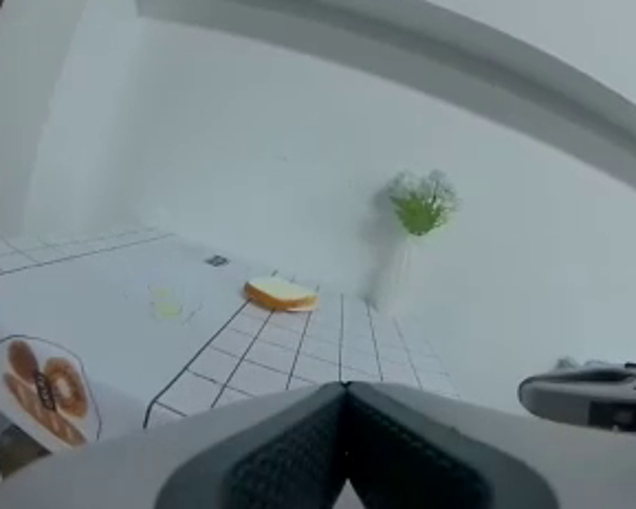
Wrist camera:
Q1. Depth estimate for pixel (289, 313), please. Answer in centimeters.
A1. 63.1

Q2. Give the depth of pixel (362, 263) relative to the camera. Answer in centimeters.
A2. 83.3

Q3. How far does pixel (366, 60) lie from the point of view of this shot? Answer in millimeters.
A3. 742

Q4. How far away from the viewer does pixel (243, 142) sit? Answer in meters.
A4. 0.806

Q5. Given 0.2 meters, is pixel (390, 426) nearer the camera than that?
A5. yes

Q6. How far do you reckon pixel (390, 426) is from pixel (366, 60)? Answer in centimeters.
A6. 85.1

